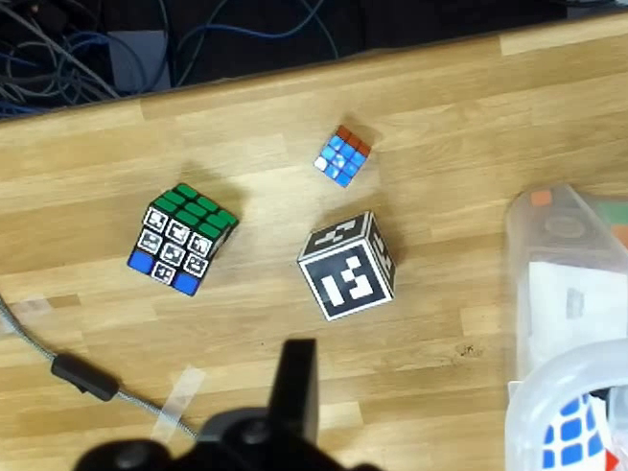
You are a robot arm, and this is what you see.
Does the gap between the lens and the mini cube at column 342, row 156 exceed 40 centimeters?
Yes.
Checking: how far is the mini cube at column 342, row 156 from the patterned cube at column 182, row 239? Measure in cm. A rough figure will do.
13
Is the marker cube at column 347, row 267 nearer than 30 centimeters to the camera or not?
No.
